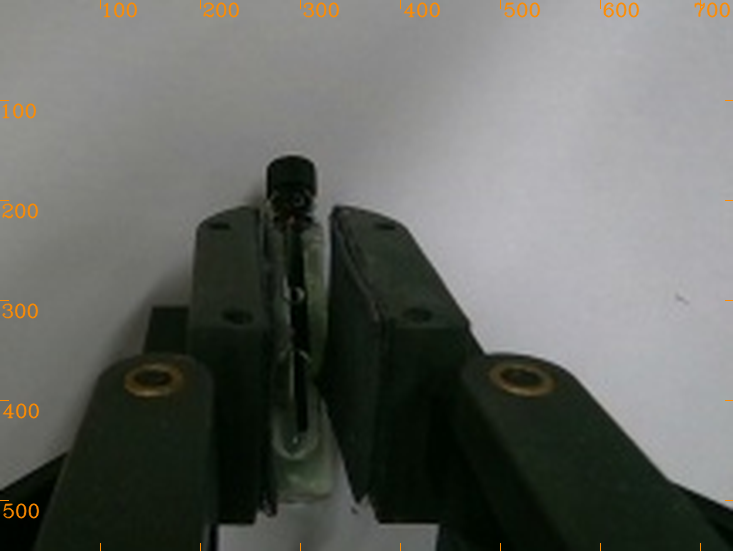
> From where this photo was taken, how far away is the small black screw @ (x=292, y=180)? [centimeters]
10.1
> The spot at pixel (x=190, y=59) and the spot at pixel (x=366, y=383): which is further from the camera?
spot at pixel (x=190, y=59)
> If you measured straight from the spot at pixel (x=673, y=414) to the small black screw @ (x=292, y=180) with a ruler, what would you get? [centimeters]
6.7
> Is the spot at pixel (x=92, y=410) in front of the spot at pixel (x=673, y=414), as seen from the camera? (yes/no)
Yes
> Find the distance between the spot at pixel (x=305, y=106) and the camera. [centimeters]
13.3
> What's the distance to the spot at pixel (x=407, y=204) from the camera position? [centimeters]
12.7
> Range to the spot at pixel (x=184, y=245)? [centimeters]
11.8
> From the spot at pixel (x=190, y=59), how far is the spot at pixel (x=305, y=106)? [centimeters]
2.4
